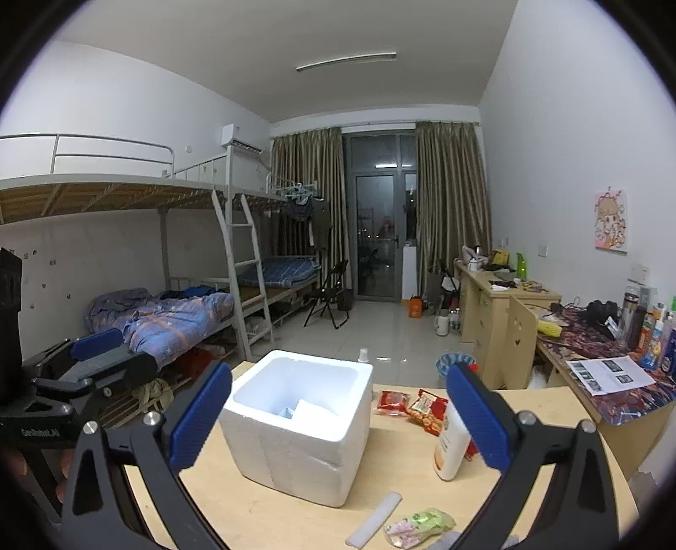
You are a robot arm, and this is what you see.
How far back from the lens is the folding chair at 330,296? Reply in plain English.
The depth of the folding chair at 330,296 is 3.14 metres.

How far is point 379,199 from where the picture was taken? Reply in plain English.
The distance from the camera to point 379,199 comes out to 3.71 metres.

How far is point 188,306 from where the picture was taken? Reply in plain English.
The distance between the lens and point 188,306 is 1.44 metres.

Please give distance of the folding chair at 330,296 from the spray bottle at 452,440. Reply in plain English.
Taking depth into account, the folding chair at 330,296 and the spray bottle at 452,440 are 2.86 metres apart.

Given 0.1 metres, is the spray bottle at 452,440 nearer the camera than that?
no

camera distance: point 323,443 less than point 371,266?
yes

